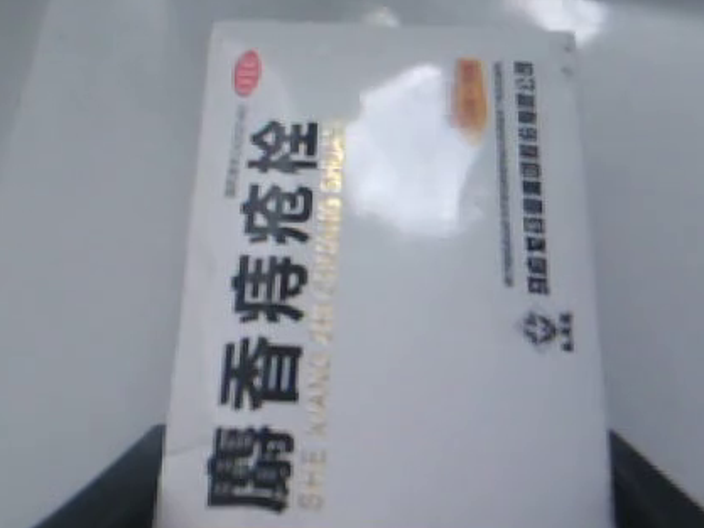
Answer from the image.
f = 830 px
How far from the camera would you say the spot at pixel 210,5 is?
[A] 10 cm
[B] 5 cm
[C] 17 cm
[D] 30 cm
C
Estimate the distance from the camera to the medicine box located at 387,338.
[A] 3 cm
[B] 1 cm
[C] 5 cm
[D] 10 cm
D
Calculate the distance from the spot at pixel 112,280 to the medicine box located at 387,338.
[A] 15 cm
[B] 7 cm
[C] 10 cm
B
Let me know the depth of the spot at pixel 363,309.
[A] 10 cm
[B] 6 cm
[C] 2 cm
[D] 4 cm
A
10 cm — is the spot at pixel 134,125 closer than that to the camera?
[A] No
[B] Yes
A
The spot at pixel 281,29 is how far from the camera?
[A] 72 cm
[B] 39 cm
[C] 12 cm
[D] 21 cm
C
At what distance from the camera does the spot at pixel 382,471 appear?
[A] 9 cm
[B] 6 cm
A
